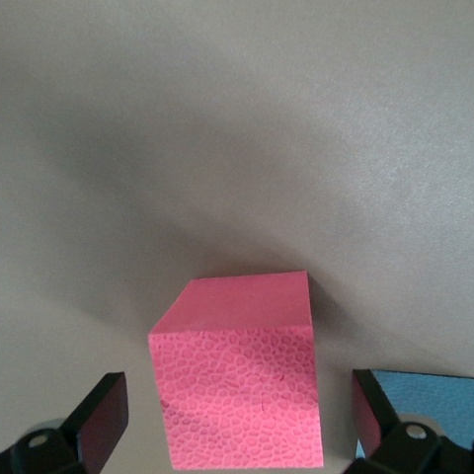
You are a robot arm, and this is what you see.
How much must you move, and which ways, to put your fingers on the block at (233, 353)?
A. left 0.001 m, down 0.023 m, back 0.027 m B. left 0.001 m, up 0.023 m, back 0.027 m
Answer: B.
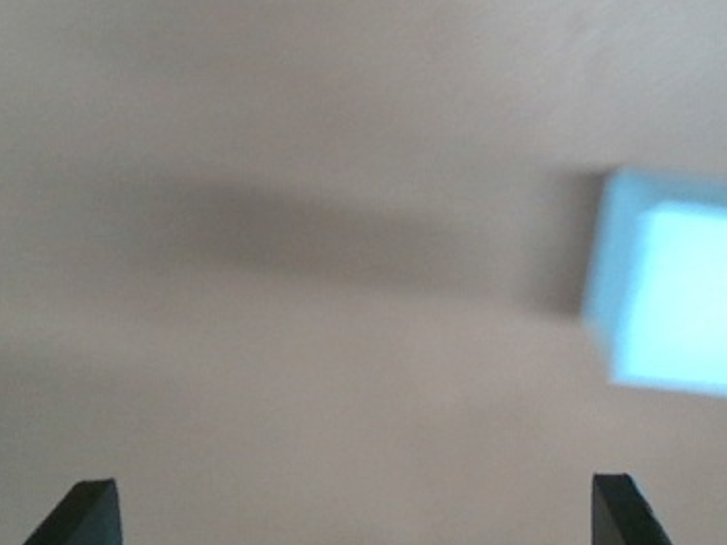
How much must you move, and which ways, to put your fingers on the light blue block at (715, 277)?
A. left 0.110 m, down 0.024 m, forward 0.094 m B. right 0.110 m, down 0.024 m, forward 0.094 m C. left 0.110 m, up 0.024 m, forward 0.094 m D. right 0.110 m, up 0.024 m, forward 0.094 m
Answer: D.
